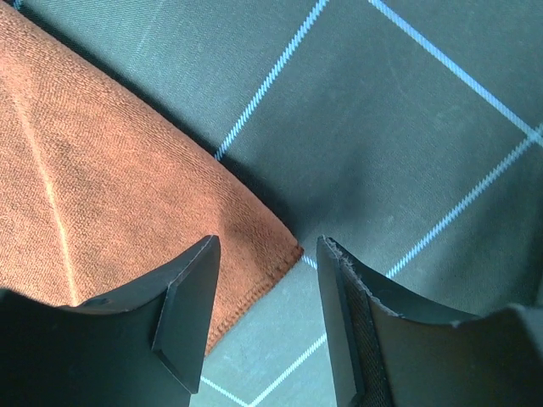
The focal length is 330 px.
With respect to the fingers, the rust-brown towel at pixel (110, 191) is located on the left.
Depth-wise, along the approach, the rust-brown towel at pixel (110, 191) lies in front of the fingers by 2.4 centimeters.
